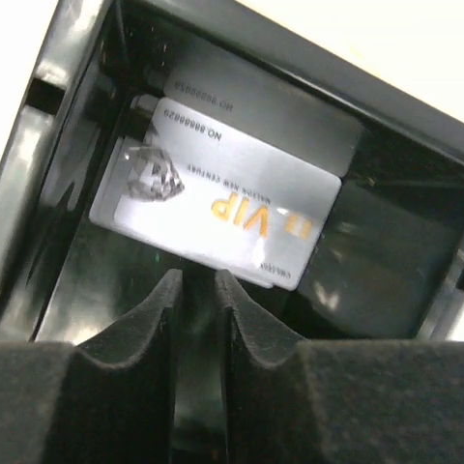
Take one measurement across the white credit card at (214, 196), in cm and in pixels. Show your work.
Actual size: about 9.4 cm
Edge pixels: (113, 152), (316, 240)
Size in the image = sqrt((316 - 113)^2 + (240 - 152)^2) = 221 px
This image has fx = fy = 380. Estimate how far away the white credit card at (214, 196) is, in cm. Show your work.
Distance = focal length * actual size / size in the image = 380 * 9.4 / 221 = 16.2 cm
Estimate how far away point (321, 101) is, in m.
0.094
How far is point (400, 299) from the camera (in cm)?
11.3
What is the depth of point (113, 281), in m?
0.158
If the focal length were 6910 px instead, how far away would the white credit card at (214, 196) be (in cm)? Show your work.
Distance = focal length * actual size / size in the image = 6910 * 9.4 / 221 = 293.9 cm
